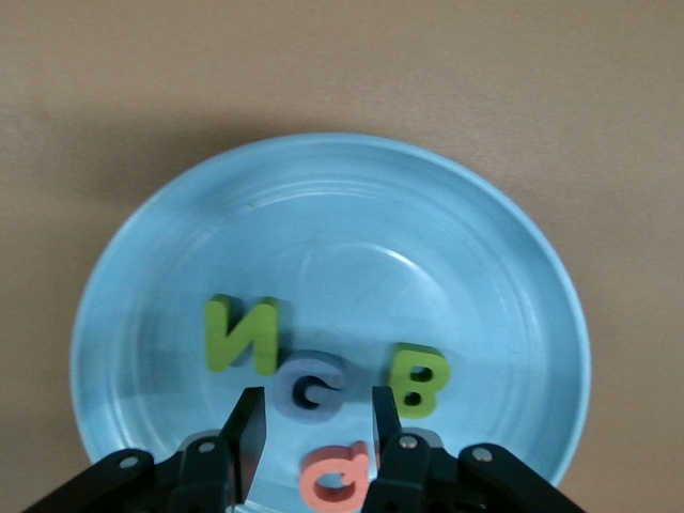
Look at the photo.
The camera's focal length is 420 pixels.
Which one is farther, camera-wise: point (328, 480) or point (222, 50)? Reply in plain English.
The more distant is point (328, 480).
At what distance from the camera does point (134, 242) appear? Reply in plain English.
Close to 149 mm.
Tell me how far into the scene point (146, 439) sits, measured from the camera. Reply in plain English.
It's roughly 172 mm from the lens.
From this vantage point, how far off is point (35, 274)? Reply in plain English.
About 171 mm from the camera.
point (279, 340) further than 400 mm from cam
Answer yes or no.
No
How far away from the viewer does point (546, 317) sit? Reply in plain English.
Point (546, 317) sits about 154 mm away.
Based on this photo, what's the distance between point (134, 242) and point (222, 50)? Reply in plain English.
They're about 78 mm apart.
